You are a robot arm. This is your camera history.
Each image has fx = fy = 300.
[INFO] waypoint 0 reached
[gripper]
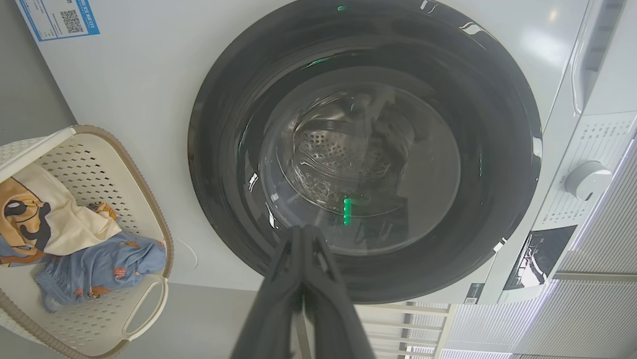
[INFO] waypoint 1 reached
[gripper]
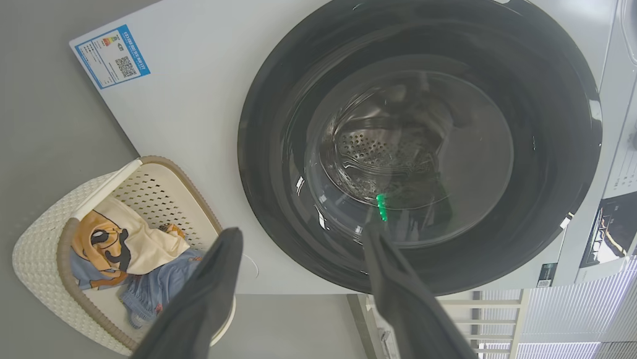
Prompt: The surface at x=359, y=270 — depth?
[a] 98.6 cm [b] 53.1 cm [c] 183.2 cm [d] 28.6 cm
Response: [b] 53.1 cm

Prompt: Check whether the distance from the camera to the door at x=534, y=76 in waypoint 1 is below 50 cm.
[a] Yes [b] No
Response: [a] Yes

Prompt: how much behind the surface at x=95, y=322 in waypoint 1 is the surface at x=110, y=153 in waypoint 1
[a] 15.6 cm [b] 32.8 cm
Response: [a] 15.6 cm

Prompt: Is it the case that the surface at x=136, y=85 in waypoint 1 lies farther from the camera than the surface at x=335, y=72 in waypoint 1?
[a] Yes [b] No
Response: [a] Yes

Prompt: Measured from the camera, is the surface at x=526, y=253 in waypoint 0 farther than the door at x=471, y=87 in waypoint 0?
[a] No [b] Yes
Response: [b] Yes

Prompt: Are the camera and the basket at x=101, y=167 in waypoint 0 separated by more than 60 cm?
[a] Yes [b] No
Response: [b] No

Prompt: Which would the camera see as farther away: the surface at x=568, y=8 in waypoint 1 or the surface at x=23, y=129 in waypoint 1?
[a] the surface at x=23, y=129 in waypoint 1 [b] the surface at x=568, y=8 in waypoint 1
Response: [a] the surface at x=23, y=129 in waypoint 1

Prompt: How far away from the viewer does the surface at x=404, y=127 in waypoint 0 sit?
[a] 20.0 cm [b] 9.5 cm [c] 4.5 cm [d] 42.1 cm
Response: [d] 42.1 cm

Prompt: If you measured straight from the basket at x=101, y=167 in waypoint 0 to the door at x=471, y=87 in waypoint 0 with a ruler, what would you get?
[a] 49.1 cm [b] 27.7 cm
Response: [a] 49.1 cm

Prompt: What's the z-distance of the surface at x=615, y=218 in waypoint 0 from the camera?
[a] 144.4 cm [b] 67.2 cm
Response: [a] 144.4 cm

